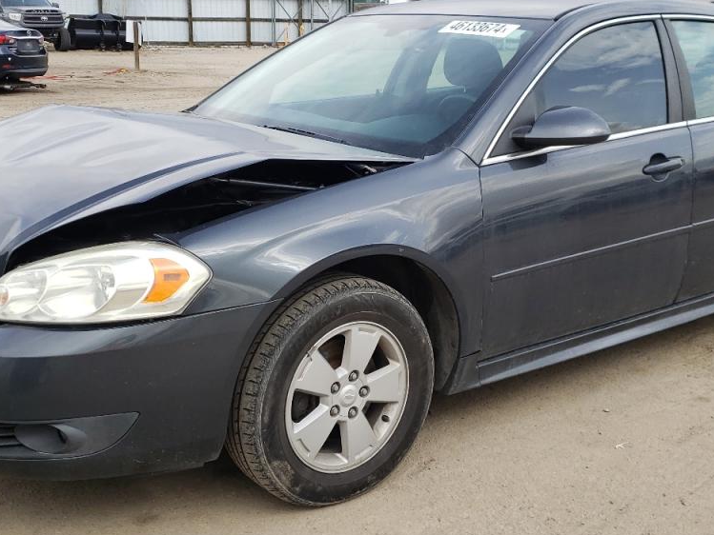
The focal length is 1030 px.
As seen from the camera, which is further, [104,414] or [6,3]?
[6,3]

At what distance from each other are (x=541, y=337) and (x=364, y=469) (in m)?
0.92

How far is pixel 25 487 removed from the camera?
3337 mm

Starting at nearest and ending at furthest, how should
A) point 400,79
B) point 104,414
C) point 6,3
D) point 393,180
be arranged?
1. point 104,414
2. point 393,180
3. point 400,79
4. point 6,3

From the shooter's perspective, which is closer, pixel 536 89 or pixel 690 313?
pixel 536 89

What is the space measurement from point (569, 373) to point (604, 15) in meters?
1.51

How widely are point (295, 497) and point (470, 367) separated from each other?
2.67ft

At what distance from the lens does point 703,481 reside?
3.47 meters

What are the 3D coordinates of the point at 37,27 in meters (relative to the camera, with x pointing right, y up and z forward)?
(-9.31, 7.02, 29.86)

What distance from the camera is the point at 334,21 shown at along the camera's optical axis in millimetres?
4974

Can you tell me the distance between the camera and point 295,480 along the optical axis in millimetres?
3120

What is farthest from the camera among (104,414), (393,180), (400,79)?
(400,79)

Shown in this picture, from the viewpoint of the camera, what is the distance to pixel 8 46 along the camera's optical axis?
16.1 m

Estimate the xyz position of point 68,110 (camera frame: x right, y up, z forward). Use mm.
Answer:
(-1173, 637, 4166)

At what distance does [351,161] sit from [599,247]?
3.63 feet

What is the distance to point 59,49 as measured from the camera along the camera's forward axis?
31.7 meters

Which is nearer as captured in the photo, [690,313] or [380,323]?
[380,323]

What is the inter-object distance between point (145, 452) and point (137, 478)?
0.56 m

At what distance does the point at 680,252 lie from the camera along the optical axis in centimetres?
418

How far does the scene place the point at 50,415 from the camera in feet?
9.04

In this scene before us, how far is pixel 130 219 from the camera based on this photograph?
3.00 metres

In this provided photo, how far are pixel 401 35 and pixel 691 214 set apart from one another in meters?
1.40

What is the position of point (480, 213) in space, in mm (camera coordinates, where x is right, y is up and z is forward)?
(417, 181, 3450)
